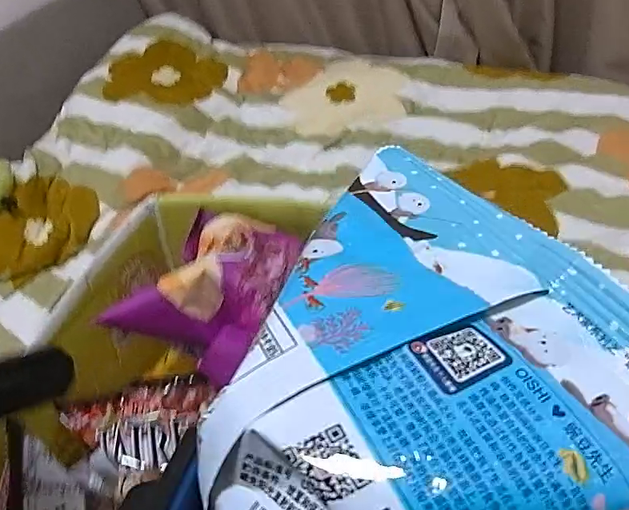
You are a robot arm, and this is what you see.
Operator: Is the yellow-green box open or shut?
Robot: open
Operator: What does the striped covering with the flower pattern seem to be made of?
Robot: It seems to be made of soft fabric.
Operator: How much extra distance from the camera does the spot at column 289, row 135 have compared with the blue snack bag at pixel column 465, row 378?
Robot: 35.7 inches
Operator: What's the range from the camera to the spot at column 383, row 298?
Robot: 4.0 inches
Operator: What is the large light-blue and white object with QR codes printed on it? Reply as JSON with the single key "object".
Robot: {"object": "snack bag"}
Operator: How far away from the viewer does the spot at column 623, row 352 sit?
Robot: 3.0 inches
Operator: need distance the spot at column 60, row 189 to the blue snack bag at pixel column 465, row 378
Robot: 38.8 inches
